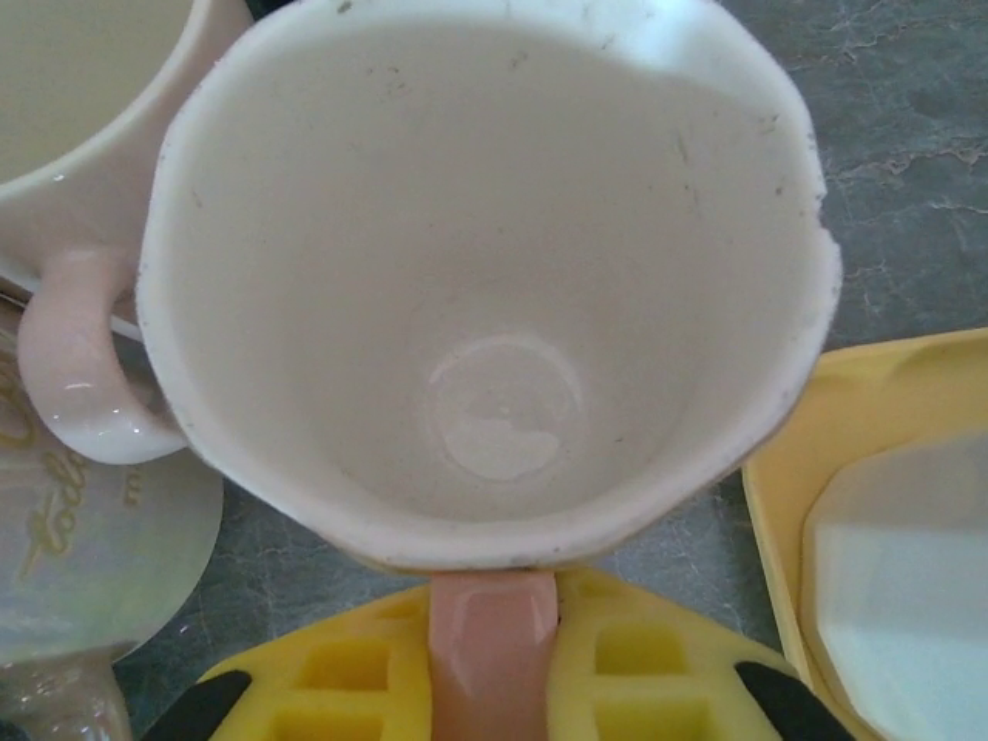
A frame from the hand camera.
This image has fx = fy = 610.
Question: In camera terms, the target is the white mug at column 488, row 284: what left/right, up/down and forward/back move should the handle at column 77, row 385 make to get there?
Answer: Right by 6.5 centimeters; up by 2.1 centimeters; forward by 3.7 centimeters.

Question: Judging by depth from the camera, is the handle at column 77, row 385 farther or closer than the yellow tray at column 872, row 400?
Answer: Closer.

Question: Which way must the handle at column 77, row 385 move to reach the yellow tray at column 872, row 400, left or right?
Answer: Right.

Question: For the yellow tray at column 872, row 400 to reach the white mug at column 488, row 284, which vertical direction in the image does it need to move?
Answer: Up.

